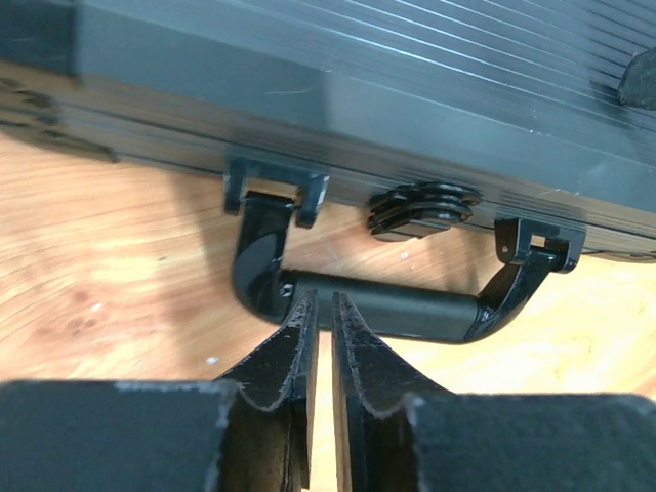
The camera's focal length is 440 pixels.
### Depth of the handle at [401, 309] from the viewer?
19.4 centimetres from the camera.

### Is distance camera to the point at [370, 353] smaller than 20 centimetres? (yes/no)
Yes.

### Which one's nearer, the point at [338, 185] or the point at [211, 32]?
Closer: the point at [211, 32]

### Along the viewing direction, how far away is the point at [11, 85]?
Looks like 11.3 centimetres.

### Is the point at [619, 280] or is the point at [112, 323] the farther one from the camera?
Farther: the point at [619, 280]

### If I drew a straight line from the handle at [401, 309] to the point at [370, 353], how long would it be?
Estimated: 10.3 centimetres.

